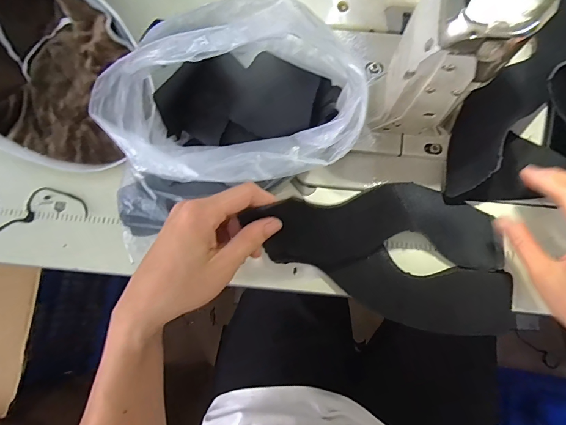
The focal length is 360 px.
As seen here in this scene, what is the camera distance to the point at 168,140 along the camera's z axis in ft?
1.22

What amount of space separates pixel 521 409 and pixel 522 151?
0.51 meters

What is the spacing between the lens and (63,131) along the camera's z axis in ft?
1.28

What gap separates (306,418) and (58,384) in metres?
0.40

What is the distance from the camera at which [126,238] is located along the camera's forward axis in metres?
0.35

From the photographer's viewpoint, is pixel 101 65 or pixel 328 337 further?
pixel 328 337

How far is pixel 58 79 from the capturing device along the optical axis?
386 mm

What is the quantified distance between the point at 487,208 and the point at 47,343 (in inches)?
25.97

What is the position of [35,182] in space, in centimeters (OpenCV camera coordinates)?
(-26.4, -3.1, 40.1)

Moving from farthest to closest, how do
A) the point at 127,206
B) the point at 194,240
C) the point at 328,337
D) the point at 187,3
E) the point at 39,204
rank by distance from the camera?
1. the point at 328,337
2. the point at 187,3
3. the point at 39,204
4. the point at 127,206
5. the point at 194,240

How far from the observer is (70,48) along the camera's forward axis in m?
0.38

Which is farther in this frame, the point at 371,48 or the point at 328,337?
the point at 328,337

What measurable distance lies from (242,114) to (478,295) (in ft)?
0.96

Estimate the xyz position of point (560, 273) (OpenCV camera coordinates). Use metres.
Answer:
(0.220, 0.049, 0.268)

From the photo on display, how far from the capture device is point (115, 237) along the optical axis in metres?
0.38

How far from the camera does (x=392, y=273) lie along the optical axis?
1.152 feet

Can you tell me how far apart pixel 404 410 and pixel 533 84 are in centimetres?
40.8

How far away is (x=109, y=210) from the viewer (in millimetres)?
392

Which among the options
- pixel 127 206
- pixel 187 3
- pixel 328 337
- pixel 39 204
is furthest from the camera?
pixel 328 337

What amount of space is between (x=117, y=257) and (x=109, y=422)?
164mm

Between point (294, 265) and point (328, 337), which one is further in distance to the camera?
point (328, 337)

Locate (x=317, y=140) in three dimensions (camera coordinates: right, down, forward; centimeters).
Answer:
(3.2, -6.4, 32.4)

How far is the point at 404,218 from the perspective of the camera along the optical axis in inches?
13.37
